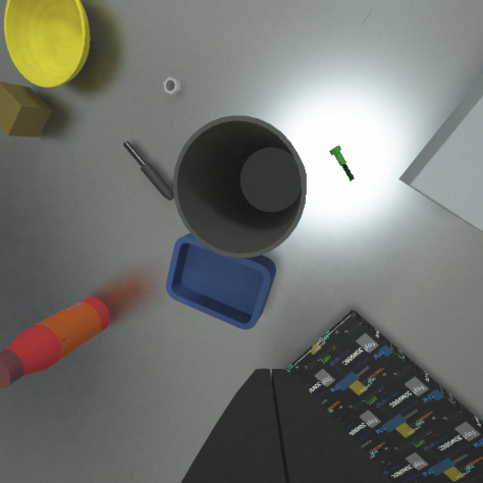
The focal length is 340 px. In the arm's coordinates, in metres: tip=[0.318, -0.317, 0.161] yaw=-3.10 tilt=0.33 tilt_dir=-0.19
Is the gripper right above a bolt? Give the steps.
Bolt: pixel (341, 161)
Spot straight below the gripper: (328, 230)
Gap right in the image ≈ 0.006 m
Gap up in the image ≈ 0.058 m
Image right, in the arm's axes = (cos(yaw), sin(yaw)) = (cos(-3.10), sin(-3.10)) = (-0.999, -0.042)
Image up, in the arm's axes = (-sin(yaw), cos(yaw)) = (0.042, -0.999)
Move = gap right × image right + gap up × image up = 0.006 × (-0.999, -0.042) + 0.058 × (0.042, -0.999) = (-0.004, -0.058) m
New position = tip + move = (0.318, -0.317) + (-0.004, -0.058) = (0.314, -0.375) m
Distance to move = √((-0.004)² + (-0.058)²) = 0.058 m
Lined up (within 0.02 m)? 0.058 ≥ 0.02, so no
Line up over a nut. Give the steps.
Nut: pixel (167, 86)
Spot straight below the gripper: (328, 230)
Gap right in the image ≈ -0.149 m
Gap up in the image ≈ 0.120 m
Image right, in the arm's axes = (cos(yaw), sin(yaw)) = (cos(-3.10), sin(-3.10)) = (-0.999, -0.042)
Image up, in the arm's axes = (-sin(yaw), cos(yaw)) = (0.042, -0.999)
Move = gap right × image right + gap up × image up = -0.149 × (-0.999, -0.042) + 0.120 × (0.042, -0.999) = (0.154, -0.114) m
New position = tip + move = (0.318, -0.317) + (0.154, -0.114) = (0.472, -0.431) m
Distance to move = √(0.154² + (-0.114)²) = 0.192 m
Lined up before the move (within 0.02 m)? 0.192 ≥ 0.02, so no
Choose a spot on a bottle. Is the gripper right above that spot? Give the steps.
Bottle: pixel (48, 341)
Spot straight below the gripper: (328, 230)
Gap right in the image ≈ -0.241 m
Gap up in the image ≈ -0.111 m
Image right, in the arm's axes = (cos(yaw), sin(yaw)) = (cos(-3.10), sin(-3.10)) = (-0.999, -0.042)
Image up, in the arm's axes = (-sin(yaw), cos(yaw)) = (0.042, -0.999)
Move = gap right × image right + gap up × image up = -0.241 × (-0.999, -0.042) + (-0.111) × (0.042, -0.999) = (0.236, 0.121) m
New position = tip + move = (0.318, -0.317) + (0.236, 0.121) = (0.554, -0.196) m
Distance to move = √(0.236² + 0.121²) = 0.265 m
Lined up (within 0.02 m)? 0.265 ≥ 0.02, so no
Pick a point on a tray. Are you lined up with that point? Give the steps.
Tray: pixel (220, 282)
Spot straight below the gripper: (328, 230)
Gap right in the image ≈ -0.098 m
Gap up in the image ≈ -0.060 m
Image right, in the arm's axes = (cos(yaw), sin(yaw)) = (cos(-3.10), sin(-3.10)) = (-0.999, -0.042)
Image up, in the arm's axes = (-sin(yaw), cos(yaw)) = (0.042, -0.999)
Move = gap right × image right + gap up × image up = -0.098 × (-0.999, -0.042) + (-0.060) × (0.042, -0.999) = (0.095, 0.064) m
New position = tip + move = (0.318, -0.317) + (0.095, 0.064) = (0.413, -0.253) m
Distance to move = √(0.095² + 0.064²) = 0.115 m
Lined up (within 0.02 m)? 0.115 ≥ 0.02, so no
